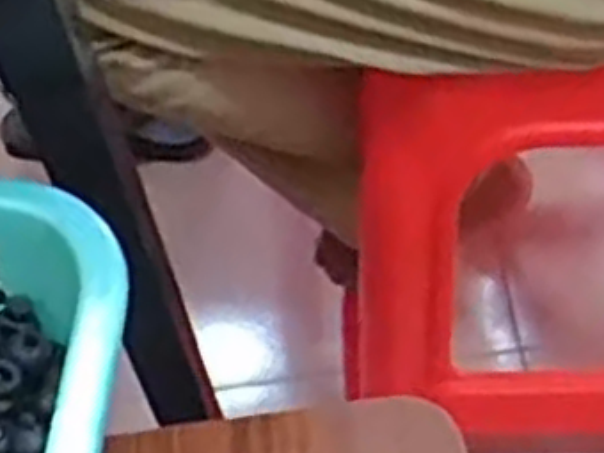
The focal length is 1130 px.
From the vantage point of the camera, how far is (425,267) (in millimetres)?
824

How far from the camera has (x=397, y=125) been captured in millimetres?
734

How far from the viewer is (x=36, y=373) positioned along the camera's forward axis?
431 millimetres

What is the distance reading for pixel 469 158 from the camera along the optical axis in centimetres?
75.2

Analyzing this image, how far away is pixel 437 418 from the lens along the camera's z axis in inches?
17.97

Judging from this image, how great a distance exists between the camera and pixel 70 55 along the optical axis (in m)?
0.45

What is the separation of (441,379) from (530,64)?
304 mm

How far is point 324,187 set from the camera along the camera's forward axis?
0.86 m

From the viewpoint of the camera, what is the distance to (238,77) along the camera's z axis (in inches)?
28.85

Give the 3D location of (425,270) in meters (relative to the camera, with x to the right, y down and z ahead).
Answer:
(0.092, 0.033, 0.828)

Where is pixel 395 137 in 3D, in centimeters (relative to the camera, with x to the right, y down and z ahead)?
(6.2, -5.8, 74.6)

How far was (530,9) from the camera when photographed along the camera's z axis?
642 mm

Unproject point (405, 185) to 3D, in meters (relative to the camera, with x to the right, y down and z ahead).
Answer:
(0.072, -0.028, 0.773)

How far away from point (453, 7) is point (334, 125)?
15.6 centimetres

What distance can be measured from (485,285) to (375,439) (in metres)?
0.78
